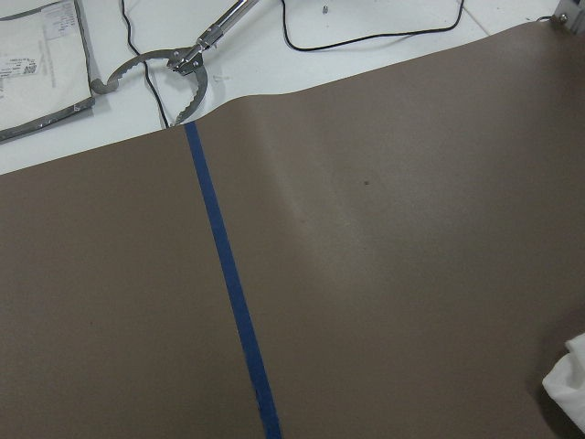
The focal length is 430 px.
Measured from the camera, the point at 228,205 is 33.1 cm away.
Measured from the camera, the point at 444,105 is 37.0 cm away.
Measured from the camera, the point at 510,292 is 28.2 cm away.
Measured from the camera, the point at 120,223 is 33.0 cm away.
